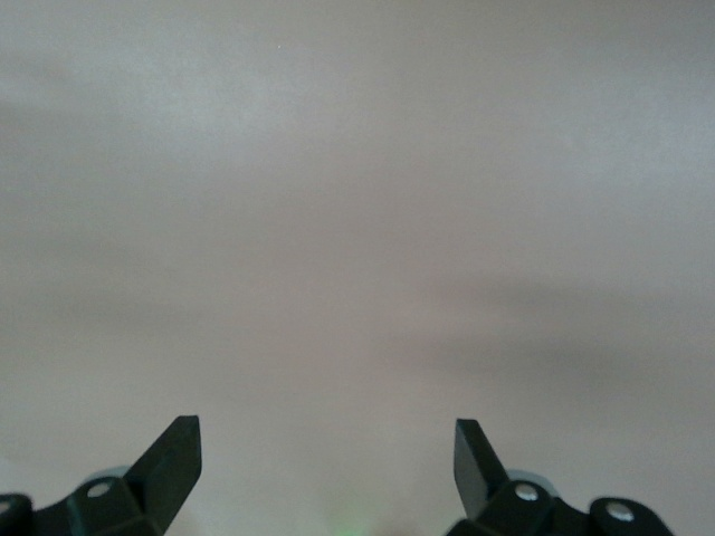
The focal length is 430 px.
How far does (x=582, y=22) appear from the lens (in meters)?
0.480

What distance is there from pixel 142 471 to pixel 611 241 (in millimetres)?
570

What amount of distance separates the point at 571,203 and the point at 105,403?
27.20 inches

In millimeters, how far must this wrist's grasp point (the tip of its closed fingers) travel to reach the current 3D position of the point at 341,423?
475

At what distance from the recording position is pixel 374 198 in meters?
0.537

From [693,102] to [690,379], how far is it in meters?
0.354

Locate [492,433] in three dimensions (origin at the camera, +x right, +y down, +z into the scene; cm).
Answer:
(18.5, 23.1, 60.4)

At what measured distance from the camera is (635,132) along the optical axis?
0.505 meters

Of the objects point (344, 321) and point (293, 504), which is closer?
point (344, 321)

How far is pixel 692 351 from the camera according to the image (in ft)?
1.849

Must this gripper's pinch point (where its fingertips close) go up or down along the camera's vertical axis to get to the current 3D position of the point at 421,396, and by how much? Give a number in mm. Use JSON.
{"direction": "down", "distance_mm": 116}

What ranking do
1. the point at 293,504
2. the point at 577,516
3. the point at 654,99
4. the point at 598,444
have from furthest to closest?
the point at 293,504
the point at 598,444
the point at 654,99
the point at 577,516

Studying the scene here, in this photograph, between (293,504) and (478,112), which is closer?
(478,112)

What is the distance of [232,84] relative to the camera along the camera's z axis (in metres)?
0.512

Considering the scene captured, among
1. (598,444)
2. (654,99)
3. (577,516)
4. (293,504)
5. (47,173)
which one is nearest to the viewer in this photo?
(577,516)

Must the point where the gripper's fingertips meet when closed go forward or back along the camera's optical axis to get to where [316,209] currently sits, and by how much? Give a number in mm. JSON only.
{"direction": "forward", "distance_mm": 380}

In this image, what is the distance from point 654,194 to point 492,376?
0.303 metres

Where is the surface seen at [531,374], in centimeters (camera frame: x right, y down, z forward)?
(23.1, 14.2, 58.2)

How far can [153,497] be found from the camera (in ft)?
0.392

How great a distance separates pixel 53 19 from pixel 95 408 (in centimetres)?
50.9

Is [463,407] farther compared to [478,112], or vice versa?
[463,407]

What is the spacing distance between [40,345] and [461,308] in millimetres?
587

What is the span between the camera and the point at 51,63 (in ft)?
1.688

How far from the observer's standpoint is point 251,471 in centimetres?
63.5

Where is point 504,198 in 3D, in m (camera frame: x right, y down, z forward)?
(0.177, -0.088, 0.530)

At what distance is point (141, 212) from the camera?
0.552m

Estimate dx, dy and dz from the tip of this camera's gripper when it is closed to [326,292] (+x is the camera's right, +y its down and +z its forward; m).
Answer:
(-0.033, -0.031, 0.405)
